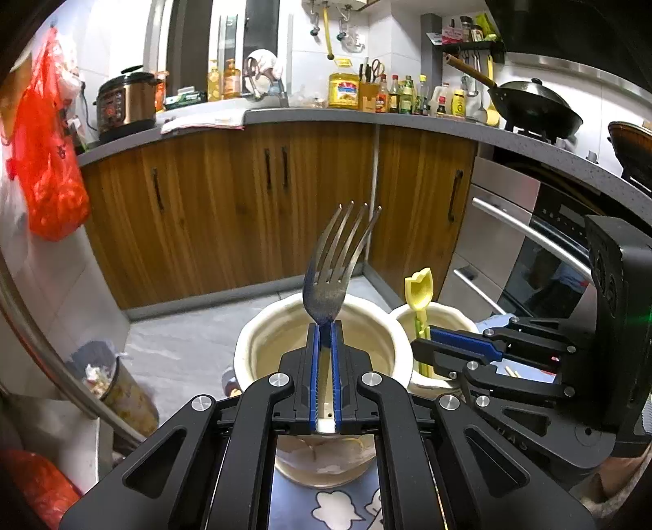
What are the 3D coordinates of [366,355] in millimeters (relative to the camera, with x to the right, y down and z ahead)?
(16, 35, 98)

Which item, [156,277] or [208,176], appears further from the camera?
[156,277]

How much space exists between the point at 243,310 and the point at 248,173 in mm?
586

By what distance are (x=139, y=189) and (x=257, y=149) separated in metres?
0.45

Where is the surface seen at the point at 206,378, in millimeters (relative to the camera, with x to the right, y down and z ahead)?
(-430, 392, 764)

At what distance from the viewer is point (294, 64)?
103.7cm

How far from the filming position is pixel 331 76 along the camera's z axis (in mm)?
1038

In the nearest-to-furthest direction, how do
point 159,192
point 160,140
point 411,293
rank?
point 411,293 < point 160,140 < point 159,192

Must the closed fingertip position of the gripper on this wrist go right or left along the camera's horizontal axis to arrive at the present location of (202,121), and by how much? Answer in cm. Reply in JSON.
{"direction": "left", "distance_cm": 38.7}

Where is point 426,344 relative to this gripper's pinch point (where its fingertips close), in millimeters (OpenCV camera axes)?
(64, 13, 17)

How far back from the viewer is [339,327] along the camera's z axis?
11.8cm

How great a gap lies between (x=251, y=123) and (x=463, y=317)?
2.712 feet

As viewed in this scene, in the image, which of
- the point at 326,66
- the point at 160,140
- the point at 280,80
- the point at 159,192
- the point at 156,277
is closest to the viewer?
the point at 160,140

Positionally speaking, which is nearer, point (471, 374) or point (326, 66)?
point (471, 374)

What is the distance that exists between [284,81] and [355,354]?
151.8cm

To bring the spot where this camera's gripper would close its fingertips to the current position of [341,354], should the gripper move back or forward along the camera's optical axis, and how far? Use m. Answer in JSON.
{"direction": "back", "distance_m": 0.035}

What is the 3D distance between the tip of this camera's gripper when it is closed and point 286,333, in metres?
0.02

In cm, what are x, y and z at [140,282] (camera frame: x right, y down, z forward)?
(-77.4, 5.4, 83.7)

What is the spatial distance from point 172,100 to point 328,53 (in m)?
0.90

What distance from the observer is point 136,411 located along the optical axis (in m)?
0.48

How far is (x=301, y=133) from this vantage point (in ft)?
2.59

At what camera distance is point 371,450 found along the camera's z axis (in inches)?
4.23

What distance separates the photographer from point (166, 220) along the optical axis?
0.76 metres

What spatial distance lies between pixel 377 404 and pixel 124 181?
0.96 metres

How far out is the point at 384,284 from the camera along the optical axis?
1.10 m

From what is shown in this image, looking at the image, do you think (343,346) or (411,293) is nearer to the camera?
(343,346)

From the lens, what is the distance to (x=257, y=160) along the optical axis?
0.79 m
